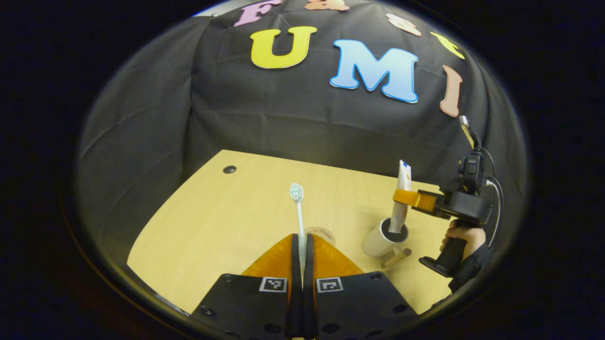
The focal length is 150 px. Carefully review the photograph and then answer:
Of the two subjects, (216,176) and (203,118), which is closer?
(216,176)

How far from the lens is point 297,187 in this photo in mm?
175

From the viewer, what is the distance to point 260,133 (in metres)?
0.71

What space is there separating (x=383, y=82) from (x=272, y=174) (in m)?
0.65

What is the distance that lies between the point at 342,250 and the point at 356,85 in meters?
0.69

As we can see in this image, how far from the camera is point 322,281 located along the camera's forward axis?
0.202ft

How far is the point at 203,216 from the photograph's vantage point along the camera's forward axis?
36.5 centimetres

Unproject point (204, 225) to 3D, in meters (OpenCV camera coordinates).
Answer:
(-0.276, 0.161, 0.340)

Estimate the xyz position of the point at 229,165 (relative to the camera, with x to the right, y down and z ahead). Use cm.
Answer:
(-31.8, -4.2, 60.1)

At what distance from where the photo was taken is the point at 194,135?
790 mm

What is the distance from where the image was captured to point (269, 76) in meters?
0.56

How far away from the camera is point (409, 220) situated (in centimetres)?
42.2

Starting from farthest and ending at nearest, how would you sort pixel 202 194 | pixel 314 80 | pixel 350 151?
1. pixel 350 151
2. pixel 314 80
3. pixel 202 194

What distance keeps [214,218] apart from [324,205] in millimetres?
341

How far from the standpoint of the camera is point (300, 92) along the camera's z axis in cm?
57.9

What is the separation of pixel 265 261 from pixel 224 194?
43.3 cm

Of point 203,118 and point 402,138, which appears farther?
point 203,118

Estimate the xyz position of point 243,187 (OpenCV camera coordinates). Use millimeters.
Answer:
(-205, 50, 499)

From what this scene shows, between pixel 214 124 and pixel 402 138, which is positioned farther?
pixel 214 124

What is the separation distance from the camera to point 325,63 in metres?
0.48

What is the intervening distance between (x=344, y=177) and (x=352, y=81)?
476 mm

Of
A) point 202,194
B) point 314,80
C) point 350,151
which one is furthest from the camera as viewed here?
point 350,151

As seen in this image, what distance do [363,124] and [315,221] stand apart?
1.625 feet
